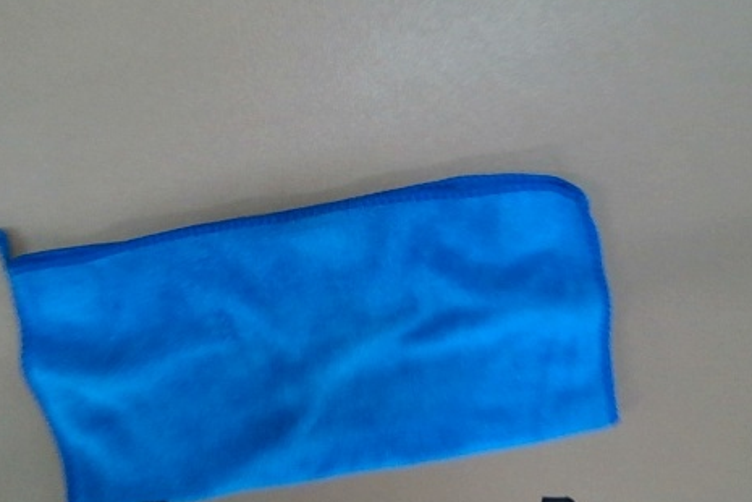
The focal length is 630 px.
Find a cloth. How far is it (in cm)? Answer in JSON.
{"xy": [414, 324], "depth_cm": 32.2}
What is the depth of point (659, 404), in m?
0.338
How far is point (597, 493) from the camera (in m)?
0.350
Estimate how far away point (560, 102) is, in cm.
30.1
